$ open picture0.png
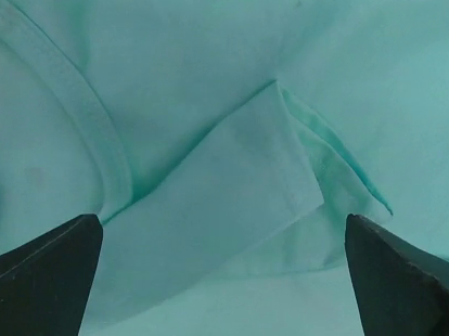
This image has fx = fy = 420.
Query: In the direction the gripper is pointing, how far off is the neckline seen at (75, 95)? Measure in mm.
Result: 67
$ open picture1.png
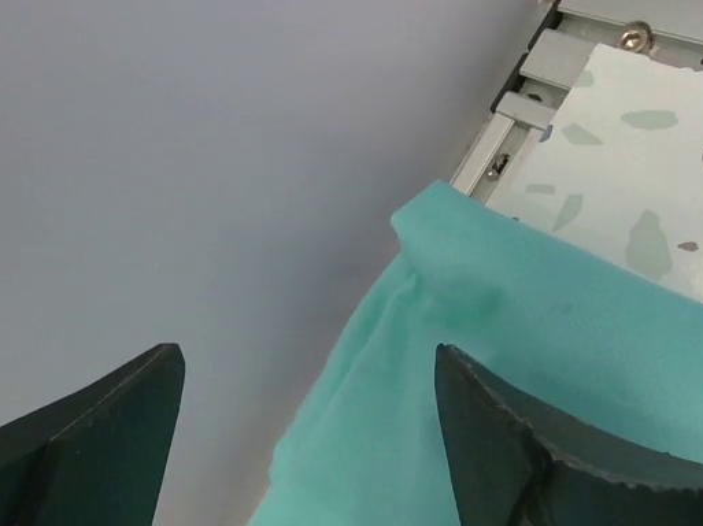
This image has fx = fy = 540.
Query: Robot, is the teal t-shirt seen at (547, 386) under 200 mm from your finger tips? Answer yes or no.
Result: yes
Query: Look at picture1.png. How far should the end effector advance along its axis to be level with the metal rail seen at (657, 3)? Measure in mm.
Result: 109
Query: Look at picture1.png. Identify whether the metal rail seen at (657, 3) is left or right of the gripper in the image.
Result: right
